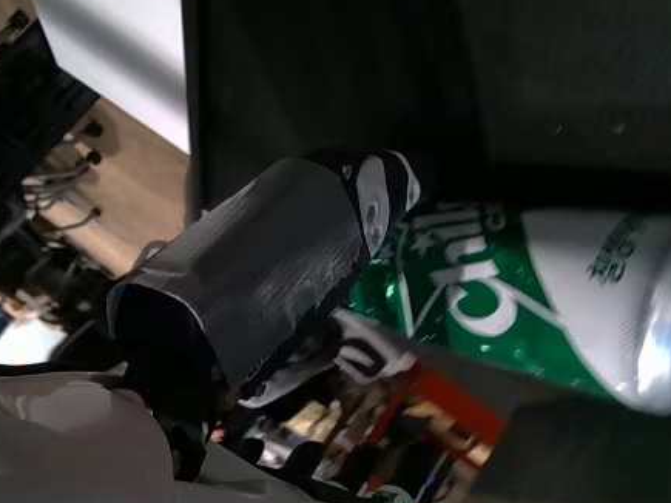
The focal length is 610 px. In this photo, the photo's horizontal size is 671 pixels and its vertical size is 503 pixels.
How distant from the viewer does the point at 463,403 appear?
1306 millimetres

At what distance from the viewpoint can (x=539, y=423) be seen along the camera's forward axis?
0.24 meters

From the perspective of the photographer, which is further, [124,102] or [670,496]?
[124,102]

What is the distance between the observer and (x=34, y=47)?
31.8 cm

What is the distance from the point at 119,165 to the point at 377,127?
106.67 inches

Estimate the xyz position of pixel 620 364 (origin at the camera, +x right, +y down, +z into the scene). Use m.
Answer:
(0.067, 0.027, 0.146)

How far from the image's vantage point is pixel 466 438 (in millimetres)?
1370

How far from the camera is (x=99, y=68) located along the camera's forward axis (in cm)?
30.3

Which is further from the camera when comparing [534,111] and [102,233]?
[102,233]

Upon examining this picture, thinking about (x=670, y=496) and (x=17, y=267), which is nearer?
(x=670, y=496)

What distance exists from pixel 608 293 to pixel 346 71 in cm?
10.1

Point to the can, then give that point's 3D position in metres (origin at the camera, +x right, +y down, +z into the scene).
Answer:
[543,304], at (0.052, 0.014, 0.156)

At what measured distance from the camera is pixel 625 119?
14.9 centimetres

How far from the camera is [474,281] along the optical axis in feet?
0.56

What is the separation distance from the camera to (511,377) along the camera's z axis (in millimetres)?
295

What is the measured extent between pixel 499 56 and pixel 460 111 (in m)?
0.02

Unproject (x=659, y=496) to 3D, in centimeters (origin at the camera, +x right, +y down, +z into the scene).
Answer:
(8.2, 6.2, 15.3)
